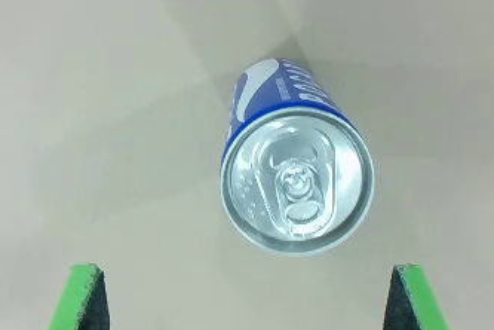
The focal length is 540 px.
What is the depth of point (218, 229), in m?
0.326
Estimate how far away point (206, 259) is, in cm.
33.2
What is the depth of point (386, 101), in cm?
30.4
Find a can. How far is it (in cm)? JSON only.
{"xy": [297, 171], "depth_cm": 18.4}
